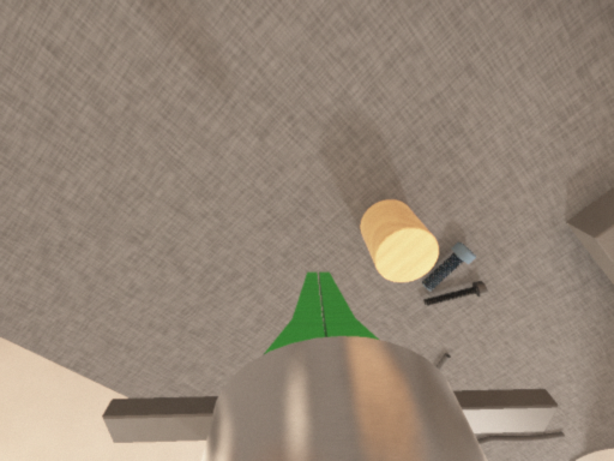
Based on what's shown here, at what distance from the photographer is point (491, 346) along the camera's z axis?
0.27m

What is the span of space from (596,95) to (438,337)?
0.649 feet

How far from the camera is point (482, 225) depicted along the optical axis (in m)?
0.22

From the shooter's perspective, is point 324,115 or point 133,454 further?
point 133,454

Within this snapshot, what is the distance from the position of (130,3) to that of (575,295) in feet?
1.17

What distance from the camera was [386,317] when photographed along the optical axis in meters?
0.25

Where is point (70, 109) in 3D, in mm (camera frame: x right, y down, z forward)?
(-131, -67, 173)

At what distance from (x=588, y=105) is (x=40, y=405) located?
2.154 ft

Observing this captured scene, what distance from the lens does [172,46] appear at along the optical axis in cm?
16.2

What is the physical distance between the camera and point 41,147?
18.1cm

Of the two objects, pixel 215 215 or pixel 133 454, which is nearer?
pixel 215 215

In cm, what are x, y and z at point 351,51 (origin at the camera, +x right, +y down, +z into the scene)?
(2.4, -9.5, 16.6)

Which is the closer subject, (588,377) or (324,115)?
(324,115)

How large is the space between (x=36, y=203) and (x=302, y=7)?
0.646 ft

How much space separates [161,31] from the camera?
0.16 m

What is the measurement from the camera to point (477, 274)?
237mm

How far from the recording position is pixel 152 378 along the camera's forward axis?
0.27 metres
